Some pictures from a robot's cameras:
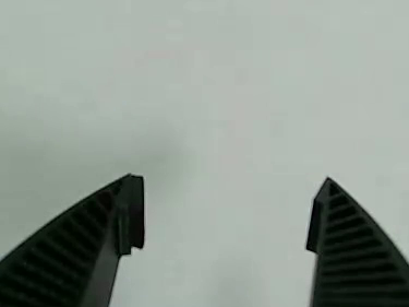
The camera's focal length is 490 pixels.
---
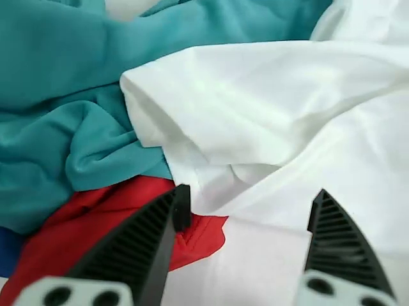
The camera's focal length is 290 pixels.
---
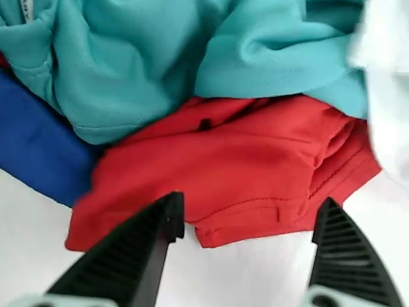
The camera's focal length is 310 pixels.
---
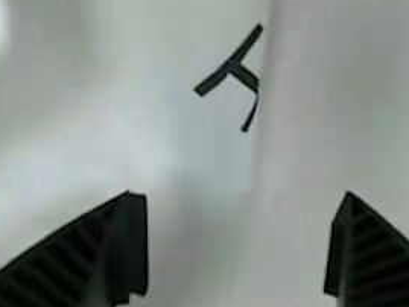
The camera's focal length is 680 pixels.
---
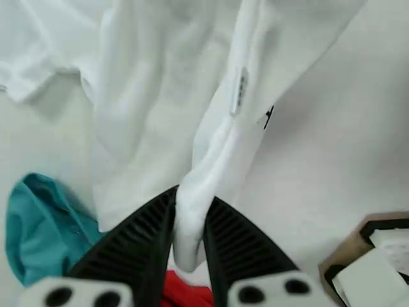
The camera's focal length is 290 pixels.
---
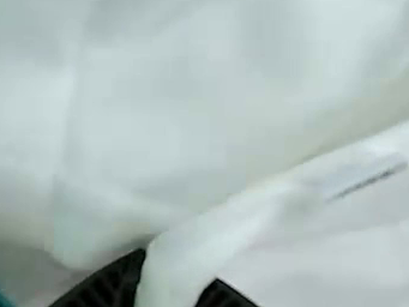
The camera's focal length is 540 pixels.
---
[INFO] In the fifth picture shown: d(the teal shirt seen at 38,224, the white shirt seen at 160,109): 148mm.
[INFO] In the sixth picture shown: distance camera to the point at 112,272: 128mm.
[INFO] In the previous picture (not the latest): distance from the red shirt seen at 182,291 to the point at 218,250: 196mm.
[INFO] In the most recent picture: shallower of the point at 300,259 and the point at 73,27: The point at 73,27.
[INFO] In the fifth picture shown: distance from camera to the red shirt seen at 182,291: 266mm.
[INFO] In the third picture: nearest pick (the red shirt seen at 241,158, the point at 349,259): The point at 349,259.
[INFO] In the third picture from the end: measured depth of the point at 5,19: 132mm.
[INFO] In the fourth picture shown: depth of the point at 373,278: 106mm.
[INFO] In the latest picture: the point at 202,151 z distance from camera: 141mm.
